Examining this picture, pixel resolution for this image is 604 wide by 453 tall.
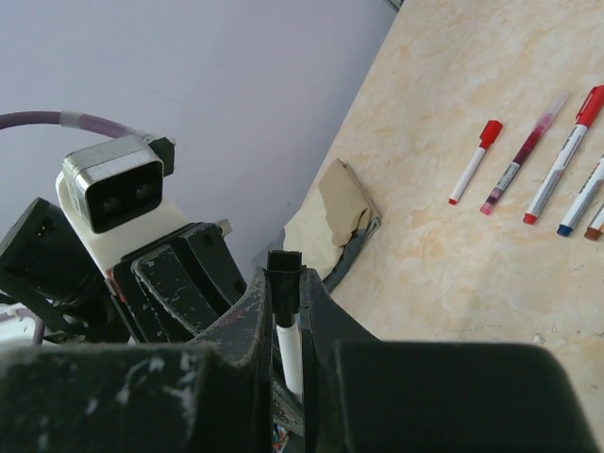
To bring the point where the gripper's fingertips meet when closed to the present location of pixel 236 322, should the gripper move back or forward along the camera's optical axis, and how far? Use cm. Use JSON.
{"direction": "back", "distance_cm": 5.7}

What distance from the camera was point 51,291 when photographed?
24.2 centimetres

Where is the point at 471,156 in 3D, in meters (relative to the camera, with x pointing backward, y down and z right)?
(-0.436, -0.087, 0.201)

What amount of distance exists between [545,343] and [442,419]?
1.070ft

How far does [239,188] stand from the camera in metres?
0.748

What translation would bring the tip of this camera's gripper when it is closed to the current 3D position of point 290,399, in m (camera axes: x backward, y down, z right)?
(-0.028, 0.062, -0.002)

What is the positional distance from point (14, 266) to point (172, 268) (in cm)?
11.3

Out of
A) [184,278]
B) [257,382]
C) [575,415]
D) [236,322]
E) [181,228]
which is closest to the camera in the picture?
[575,415]

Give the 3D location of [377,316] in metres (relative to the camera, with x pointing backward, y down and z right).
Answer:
(-0.452, 0.106, 0.092)

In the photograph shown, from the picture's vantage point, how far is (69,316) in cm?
28.2

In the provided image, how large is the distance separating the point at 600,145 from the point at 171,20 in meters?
0.658

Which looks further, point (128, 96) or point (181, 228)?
point (128, 96)

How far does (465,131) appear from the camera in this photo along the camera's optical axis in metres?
0.460

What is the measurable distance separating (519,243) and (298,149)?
524 mm

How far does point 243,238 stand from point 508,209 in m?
0.522

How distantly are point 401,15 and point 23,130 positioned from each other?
72.3cm

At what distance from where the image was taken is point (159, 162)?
19.3 cm

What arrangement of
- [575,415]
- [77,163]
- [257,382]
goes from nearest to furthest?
[575,415]
[257,382]
[77,163]

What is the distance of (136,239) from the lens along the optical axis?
0.208 metres

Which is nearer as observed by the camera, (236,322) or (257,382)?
(257,382)

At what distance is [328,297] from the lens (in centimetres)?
11.2

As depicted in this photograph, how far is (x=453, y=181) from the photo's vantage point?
443 mm

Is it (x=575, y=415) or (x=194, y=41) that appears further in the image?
(x=194, y=41)

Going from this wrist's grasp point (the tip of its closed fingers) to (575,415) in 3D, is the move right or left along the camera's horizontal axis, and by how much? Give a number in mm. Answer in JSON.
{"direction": "right", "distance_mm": 26}

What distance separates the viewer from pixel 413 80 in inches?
23.84

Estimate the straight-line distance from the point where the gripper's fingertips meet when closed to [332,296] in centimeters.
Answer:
40.2

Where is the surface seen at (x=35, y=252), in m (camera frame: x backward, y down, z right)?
(-0.228, 0.014, -0.166)
